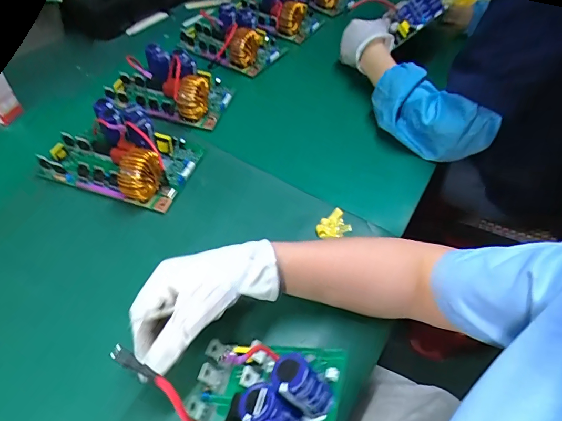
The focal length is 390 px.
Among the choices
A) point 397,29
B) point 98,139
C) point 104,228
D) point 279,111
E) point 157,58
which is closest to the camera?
point 104,228

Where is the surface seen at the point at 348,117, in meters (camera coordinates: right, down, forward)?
(0.131, -0.180, 0.747)

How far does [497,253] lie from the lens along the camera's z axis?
350 mm

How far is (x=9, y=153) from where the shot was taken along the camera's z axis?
614mm

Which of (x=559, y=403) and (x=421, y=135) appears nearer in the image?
(x=559, y=403)

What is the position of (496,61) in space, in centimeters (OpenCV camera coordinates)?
(31.9, -22.2, 57.3)

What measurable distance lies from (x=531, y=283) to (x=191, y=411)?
302 millimetres

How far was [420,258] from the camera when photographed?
421 millimetres

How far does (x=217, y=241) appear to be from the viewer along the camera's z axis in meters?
0.518

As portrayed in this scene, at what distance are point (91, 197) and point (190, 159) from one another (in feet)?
0.469

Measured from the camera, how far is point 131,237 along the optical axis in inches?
20.38

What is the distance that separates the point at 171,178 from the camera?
54.5cm

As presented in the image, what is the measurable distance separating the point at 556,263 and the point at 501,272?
0.044 m

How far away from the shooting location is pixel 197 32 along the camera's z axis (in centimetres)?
80.8

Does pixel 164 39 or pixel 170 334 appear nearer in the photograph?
pixel 170 334

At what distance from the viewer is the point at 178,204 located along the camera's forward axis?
525mm

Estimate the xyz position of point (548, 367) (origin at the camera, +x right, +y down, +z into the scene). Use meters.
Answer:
(0.185, 0.109, 0.267)

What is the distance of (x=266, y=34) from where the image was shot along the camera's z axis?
784 mm

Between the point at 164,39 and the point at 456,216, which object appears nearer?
the point at 164,39

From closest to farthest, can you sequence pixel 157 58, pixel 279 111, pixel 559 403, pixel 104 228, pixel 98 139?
pixel 559 403, pixel 104 228, pixel 98 139, pixel 157 58, pixel 279 111

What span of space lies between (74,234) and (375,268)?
1.300 ft

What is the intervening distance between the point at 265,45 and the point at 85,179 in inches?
17.59

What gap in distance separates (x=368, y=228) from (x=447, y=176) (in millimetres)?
366
